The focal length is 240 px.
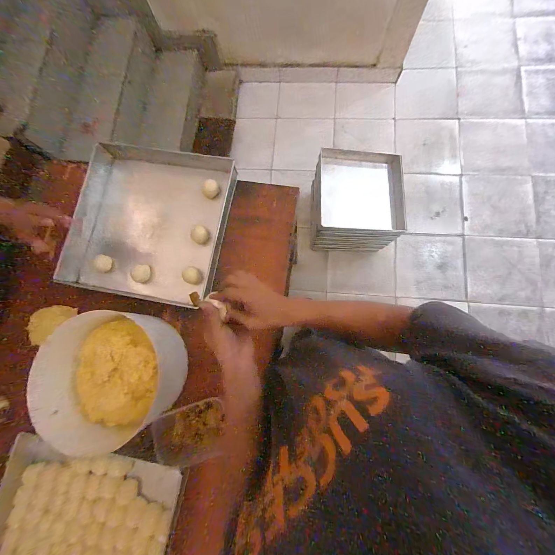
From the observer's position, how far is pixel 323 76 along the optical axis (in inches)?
64.96

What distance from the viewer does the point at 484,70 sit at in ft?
5.229

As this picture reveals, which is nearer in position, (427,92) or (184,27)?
(184,27)

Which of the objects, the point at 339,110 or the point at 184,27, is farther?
the point at 339,110

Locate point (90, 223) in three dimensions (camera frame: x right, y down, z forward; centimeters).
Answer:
(-52.9, -15.2, 68.6)

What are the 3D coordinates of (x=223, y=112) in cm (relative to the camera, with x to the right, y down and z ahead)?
(-36.6, -111.8, 164.1)

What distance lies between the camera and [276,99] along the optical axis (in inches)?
65.77

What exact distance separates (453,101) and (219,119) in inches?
63.09

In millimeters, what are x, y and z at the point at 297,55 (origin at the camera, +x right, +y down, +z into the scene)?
(134, -1510, 1644)

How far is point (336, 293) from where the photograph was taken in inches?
60.33

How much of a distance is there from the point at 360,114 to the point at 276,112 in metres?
0.584

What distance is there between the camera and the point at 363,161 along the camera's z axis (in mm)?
1271

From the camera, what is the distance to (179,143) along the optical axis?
146.6 cm

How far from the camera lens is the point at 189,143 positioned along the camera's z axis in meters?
1.504

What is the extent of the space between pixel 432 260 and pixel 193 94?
1816 mm

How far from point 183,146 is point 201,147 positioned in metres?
0.103

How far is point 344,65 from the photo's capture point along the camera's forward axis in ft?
5.333

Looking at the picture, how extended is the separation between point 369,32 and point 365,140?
1.879 ft

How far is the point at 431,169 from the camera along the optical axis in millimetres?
1650

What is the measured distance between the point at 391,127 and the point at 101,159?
1.748 metres

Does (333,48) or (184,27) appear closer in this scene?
(184,27)
